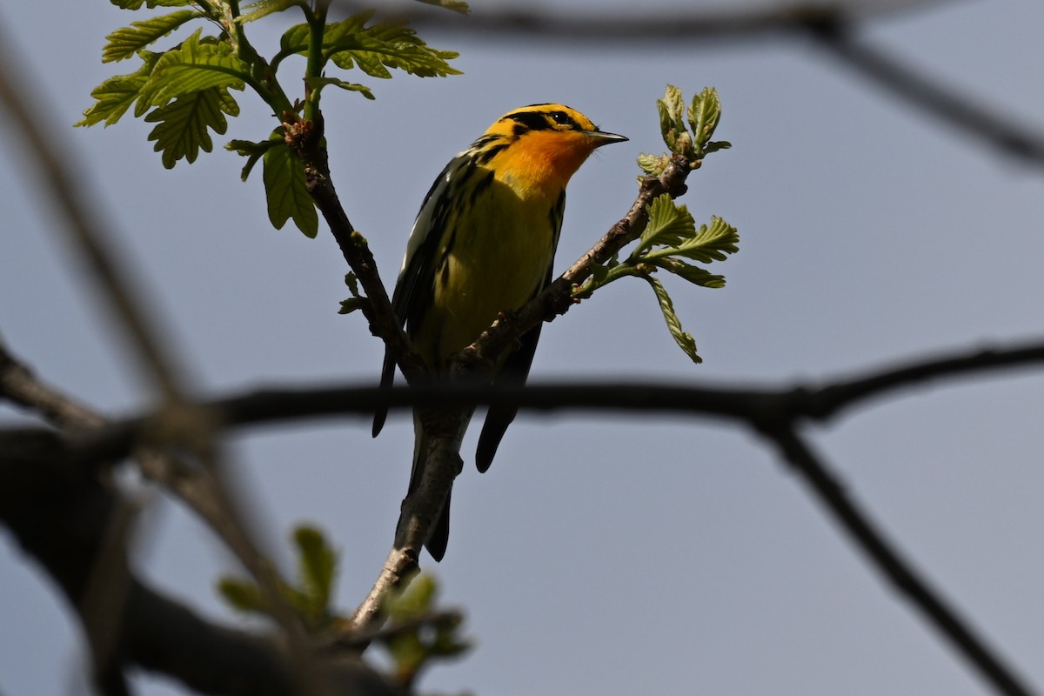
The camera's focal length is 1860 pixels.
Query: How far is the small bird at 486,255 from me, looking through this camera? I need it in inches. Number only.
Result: 17.1
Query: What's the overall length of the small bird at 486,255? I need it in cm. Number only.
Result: 11.0
